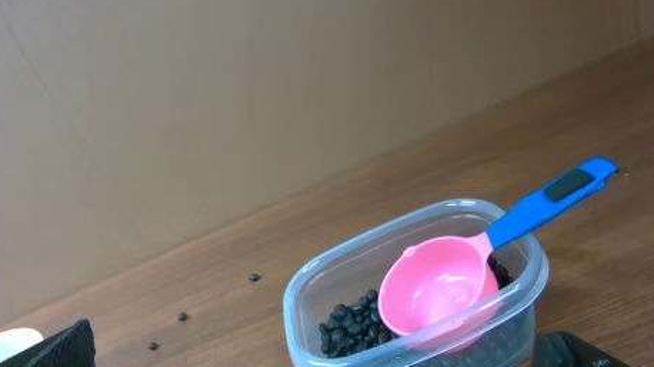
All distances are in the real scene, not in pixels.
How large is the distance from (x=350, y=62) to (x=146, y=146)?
28.1cm

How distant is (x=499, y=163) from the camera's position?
1.658 feet

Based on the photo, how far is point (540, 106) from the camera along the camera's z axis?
1.918 ft

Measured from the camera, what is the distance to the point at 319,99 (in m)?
0.598

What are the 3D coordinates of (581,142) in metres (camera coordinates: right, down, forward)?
(0.263, -0.043, 0.479)

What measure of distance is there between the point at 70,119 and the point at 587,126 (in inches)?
23.60

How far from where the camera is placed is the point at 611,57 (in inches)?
24.74

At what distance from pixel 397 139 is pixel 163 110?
308 millimetres

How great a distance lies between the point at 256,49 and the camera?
56.3cm

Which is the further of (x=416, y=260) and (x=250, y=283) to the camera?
(x=250, y=283)

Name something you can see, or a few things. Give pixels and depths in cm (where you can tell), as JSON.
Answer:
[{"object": "pink scoop", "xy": [439, 289], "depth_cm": 29.9}, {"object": "clear plastic tub", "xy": [310, 300]}]

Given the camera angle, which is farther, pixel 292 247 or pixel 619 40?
pixel 619 40

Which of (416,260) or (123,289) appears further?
(123,289)

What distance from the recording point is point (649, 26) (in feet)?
2.062

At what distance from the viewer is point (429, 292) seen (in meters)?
0.302

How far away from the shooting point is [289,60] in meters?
0.573

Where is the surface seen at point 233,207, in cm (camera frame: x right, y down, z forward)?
(-12.9, 3.3, 63.7)

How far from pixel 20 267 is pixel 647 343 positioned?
0.700m
